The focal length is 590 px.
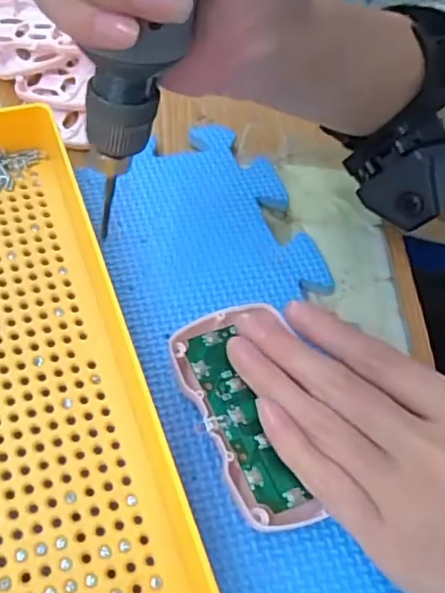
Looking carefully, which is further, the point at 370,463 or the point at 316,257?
the point at 316,257

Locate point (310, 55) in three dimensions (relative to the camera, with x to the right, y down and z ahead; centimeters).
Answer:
(2.8, -8.1, 20.2)

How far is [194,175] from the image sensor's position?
12.87 inches

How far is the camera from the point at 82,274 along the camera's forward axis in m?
0.266

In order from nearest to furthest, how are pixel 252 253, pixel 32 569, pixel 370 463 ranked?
pixel 32 569, pixel 370 463, pixel 252 253

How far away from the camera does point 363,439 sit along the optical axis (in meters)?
0.223

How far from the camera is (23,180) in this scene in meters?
0.290

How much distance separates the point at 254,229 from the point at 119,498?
0.157m

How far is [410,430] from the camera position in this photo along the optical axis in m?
0.220

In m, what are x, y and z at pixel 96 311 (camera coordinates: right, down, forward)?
(-0.057, 0.006, 0.257)

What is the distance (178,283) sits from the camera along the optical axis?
28.7cm

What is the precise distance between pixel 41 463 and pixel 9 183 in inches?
5.63

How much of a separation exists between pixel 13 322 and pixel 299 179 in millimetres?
189

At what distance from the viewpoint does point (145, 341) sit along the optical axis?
26.7cm

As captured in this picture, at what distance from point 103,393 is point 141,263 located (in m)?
0.076

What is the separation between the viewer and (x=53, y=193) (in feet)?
0.949

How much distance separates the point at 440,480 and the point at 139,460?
10.2 centimetres

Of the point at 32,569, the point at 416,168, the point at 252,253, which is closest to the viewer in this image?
the point at 32,569

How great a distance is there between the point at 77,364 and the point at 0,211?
0.091 metres

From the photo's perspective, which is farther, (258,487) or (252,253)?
(252,253)

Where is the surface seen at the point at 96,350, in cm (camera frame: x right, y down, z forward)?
(-5.4, 2.3, 24.7)

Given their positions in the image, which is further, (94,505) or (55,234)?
(55,234)

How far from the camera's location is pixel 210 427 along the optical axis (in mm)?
234
